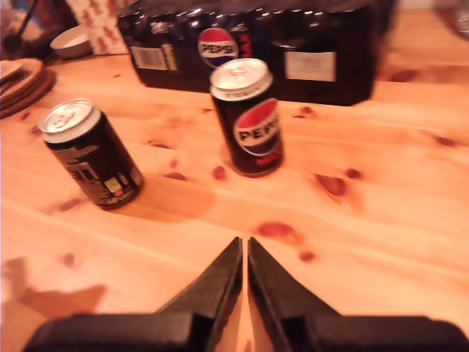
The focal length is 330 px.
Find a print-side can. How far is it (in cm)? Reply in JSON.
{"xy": [91, 154], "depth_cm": 33.1}
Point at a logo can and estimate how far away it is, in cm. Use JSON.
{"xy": [248, 118], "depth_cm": 31.6}
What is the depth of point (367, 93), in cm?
42.1
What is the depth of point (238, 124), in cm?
32.0
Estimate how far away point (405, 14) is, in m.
0.565
